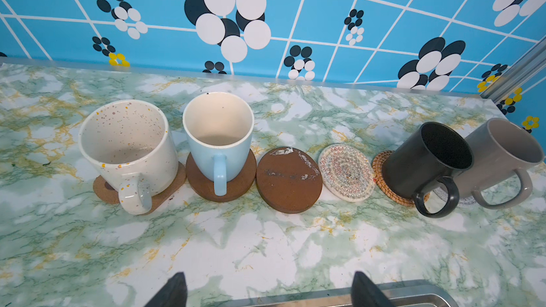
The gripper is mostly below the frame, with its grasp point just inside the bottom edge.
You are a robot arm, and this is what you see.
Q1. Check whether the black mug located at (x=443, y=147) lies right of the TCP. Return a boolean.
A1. True

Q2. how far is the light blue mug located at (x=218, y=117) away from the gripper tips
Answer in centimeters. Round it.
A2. 24 cm

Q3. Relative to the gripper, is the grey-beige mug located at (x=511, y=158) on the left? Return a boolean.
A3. False

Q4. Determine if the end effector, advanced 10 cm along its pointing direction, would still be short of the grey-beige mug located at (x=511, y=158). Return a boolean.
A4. True

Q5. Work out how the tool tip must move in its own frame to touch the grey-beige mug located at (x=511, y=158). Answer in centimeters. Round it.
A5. Right: 34 cm, down: 5 cm, forward: 21 cm

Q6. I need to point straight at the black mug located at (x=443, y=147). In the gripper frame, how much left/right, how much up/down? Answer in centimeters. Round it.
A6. Right: 29 cm, down: 6 cm

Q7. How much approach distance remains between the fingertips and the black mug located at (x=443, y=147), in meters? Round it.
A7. 0.26 m

